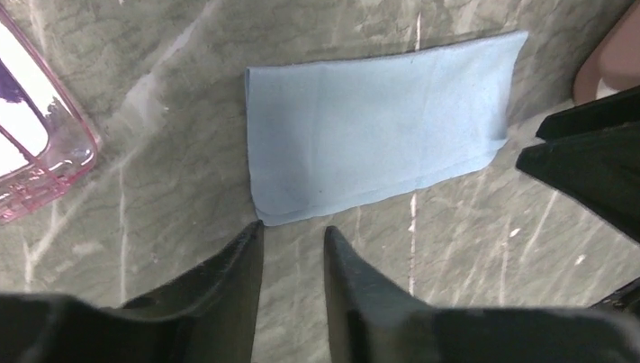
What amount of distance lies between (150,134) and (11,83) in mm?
40

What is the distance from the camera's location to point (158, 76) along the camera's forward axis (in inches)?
4.91

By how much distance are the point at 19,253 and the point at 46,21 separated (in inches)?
2.95

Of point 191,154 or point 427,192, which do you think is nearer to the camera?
point 191,154

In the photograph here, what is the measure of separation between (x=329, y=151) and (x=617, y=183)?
11.8 cm

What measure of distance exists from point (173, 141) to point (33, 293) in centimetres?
7.4

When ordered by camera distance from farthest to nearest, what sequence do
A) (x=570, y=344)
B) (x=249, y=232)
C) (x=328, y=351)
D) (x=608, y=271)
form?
(x=608, y=271), (x=328, y=351), (x=249, y=232), (x=570, y=344)

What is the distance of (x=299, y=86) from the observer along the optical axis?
0.466 feet

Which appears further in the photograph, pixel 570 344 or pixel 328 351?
pixel 328 351

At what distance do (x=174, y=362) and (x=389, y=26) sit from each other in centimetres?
14.5

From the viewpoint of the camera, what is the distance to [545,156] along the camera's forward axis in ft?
0.575

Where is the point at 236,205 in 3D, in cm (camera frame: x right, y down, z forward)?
(-3.4, 1.0, 15.6)

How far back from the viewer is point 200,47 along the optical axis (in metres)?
0.127

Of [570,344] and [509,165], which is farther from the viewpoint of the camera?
[509,165]

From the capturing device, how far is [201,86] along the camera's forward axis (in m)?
0.132

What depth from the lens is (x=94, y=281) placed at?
0.140 m

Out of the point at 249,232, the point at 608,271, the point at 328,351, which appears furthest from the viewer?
the point at 608,271

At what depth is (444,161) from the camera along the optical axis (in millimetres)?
198

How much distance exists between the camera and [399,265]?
0.707ft

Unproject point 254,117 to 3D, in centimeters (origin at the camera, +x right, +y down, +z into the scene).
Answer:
(-2.4, -2.4, 14.3)

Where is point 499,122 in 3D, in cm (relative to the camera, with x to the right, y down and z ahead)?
(9.4, -3.1, 20.7)

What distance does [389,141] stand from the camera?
174 mm

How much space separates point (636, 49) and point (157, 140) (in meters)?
0.225
